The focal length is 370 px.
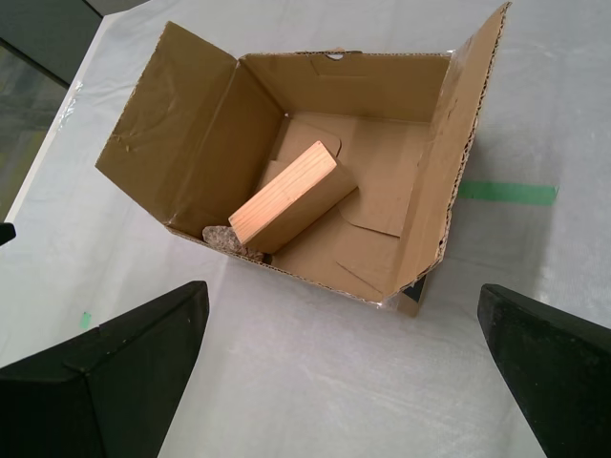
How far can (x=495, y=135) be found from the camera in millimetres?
357

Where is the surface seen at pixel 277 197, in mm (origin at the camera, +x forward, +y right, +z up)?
(360, -33, 31)

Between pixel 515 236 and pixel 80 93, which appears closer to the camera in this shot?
pixel 515 236

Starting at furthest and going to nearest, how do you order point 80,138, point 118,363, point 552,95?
point 80,138
point 552,95
point 118,363

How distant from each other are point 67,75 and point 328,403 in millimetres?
2123

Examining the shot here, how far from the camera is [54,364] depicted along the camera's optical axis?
0.197ft

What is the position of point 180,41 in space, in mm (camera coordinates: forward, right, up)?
(340, -121, 174)

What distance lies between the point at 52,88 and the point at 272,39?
264.0cm

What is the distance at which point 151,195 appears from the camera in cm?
34.6

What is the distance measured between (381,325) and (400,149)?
17.9cm

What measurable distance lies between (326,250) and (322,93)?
169 millimetres

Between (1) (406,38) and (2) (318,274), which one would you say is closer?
(2) (318,274)

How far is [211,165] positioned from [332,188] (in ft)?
0.432

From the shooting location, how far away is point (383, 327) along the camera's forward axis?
1.129 ft

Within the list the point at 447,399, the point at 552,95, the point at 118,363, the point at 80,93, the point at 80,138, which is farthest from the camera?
the point at 80,93

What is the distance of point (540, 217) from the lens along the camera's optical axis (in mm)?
318

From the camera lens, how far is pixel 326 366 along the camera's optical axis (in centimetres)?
35.5

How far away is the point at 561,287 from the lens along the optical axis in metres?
0.295

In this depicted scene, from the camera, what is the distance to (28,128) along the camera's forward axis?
2428 millimetres

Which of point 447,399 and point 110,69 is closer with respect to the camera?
point 447,399

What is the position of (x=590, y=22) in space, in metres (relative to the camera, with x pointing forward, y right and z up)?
(0.353, 0.266, 0.199)

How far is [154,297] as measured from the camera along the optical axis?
0.477 m

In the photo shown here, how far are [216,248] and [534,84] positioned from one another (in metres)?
0.348
